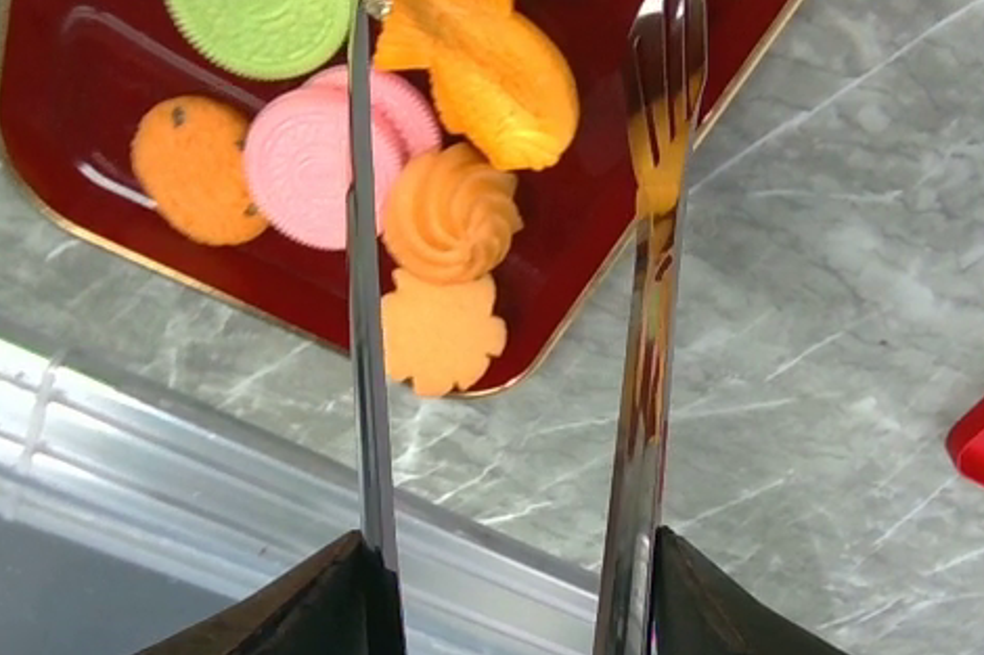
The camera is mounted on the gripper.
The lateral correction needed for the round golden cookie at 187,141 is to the left.
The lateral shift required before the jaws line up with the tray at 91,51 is 11.7 centimetres left.
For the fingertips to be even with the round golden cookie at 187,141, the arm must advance 13.1 centimetres.
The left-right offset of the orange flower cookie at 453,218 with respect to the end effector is 2.0 centimetres left.
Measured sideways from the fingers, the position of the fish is 0.5 centimetres left.
